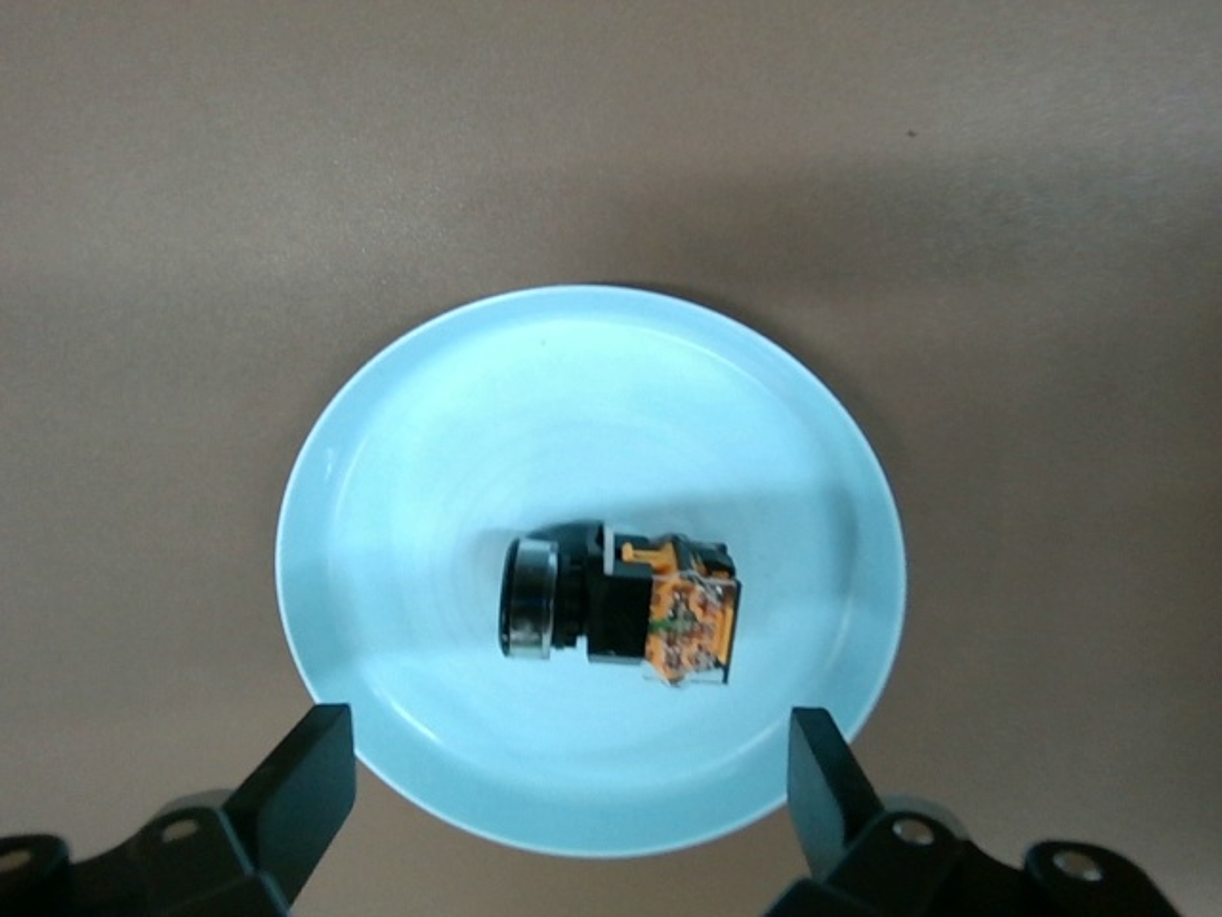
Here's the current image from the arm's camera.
Width-wise, the light blue plate comes in at 184 mm.
The distance between the camera and the light blue plate comes out to 215 mm.
